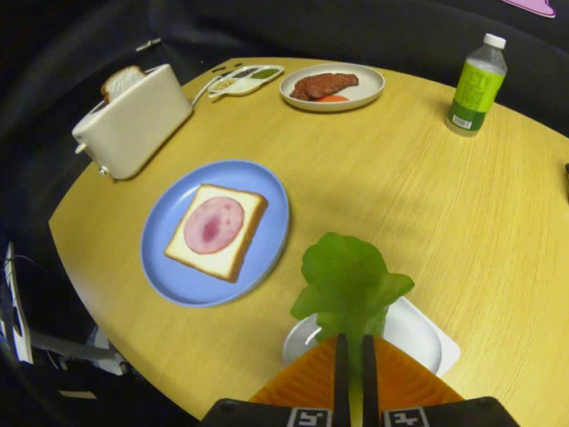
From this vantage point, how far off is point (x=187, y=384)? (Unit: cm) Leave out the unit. 23.8
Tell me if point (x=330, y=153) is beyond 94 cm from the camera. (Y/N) N
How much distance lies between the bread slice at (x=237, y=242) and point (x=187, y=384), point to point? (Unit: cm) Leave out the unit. 21.2
